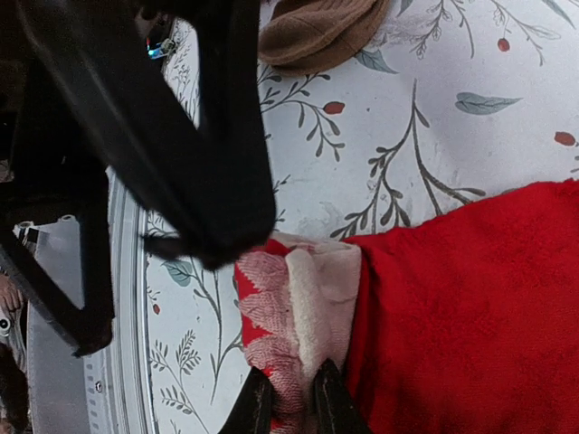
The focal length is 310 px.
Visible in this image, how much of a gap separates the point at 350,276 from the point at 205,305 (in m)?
0.089

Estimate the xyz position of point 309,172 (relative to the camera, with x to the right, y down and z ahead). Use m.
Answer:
(0.008, -0.019, 0.135)

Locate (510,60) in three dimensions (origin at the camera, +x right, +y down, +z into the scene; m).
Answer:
(0.089, -0.062, 0.092)

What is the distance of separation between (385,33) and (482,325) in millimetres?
136

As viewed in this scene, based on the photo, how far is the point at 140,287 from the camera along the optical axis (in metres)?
0.191

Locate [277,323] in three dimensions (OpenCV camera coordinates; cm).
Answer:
(-0.4, 3.0, 8.1)

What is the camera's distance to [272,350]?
0.258ft

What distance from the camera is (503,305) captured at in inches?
2.78

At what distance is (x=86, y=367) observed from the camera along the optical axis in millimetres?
219

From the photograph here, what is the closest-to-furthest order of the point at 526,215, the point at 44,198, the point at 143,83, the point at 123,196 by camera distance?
the point at 143,83, the point at 526,215, the point at 44,198, the point at 123,196

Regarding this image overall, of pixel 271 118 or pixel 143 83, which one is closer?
pixel 143 83

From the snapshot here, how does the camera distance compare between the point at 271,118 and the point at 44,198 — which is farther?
the point at 271,118

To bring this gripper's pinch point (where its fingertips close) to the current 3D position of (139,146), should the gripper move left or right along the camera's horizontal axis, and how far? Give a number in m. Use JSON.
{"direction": "left", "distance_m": 0.017}

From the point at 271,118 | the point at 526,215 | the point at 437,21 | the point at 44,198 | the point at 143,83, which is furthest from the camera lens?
the point at 271,118

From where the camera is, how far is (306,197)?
0.435ft

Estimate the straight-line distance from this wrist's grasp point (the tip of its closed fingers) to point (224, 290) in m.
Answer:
0.063

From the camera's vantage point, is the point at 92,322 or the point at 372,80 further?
the point at 372,80

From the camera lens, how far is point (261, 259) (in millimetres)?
88

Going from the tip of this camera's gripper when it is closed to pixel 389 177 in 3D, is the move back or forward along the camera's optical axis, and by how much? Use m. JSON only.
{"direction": "forward", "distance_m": 0.019}

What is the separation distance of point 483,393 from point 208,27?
12.0cm

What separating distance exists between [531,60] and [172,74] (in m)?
0.285

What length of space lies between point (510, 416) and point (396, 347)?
4.3 centimetres

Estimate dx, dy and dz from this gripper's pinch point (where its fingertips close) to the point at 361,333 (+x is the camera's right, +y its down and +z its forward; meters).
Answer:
(0.021, -0.015, -0.002)

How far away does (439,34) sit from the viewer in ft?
0.373

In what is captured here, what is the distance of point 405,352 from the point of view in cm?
8.3

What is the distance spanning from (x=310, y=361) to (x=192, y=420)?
0.356 feet

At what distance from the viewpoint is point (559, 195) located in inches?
2.67
